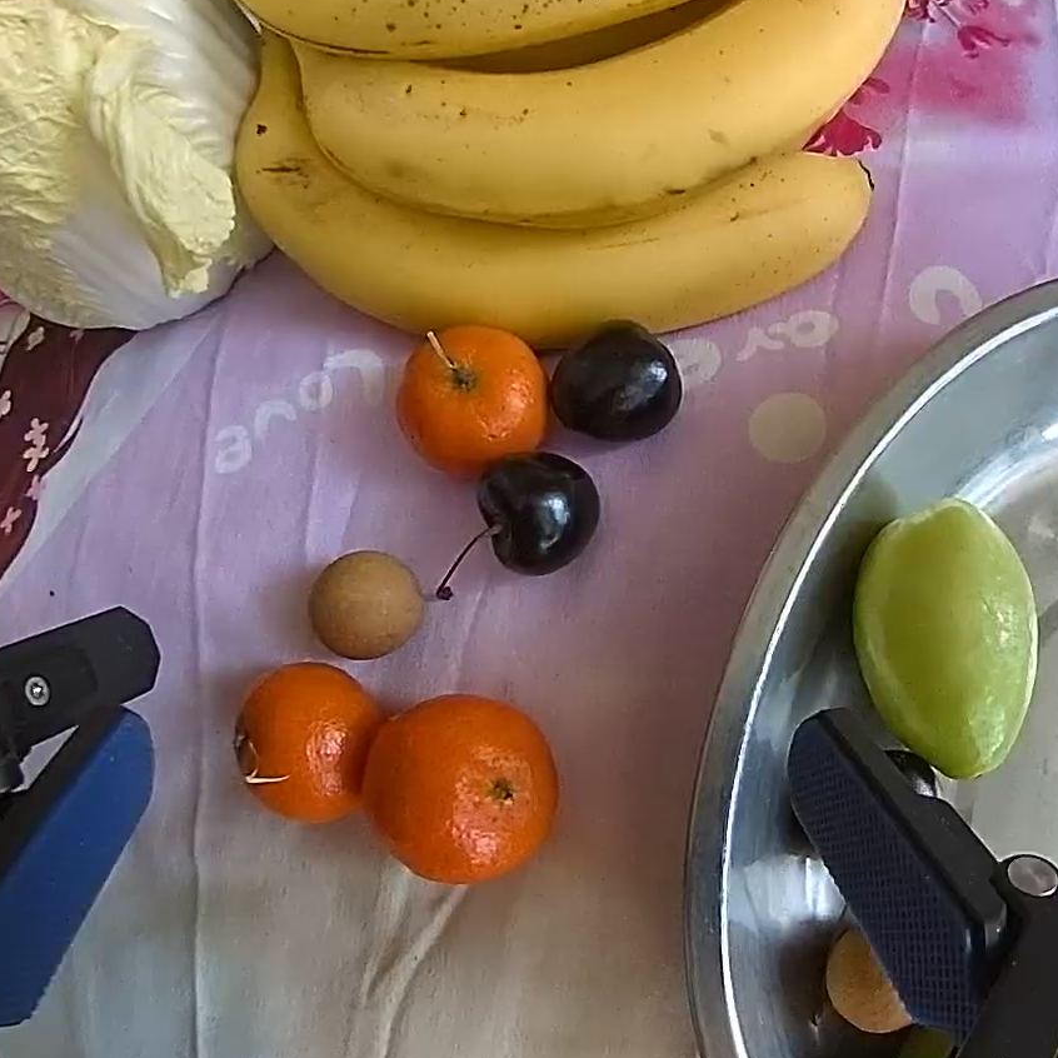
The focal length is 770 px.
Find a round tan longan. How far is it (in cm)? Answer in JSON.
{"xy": [365, 604], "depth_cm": 17.0}
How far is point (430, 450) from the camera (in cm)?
18.0
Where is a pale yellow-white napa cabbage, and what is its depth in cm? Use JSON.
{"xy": [38, 79], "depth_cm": 12.8}
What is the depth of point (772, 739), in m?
0.130
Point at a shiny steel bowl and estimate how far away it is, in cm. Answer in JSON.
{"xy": [725, 730], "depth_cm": 12.6}
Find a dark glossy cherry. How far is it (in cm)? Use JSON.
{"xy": [615, 380], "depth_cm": 17.0}
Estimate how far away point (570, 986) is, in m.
0.141
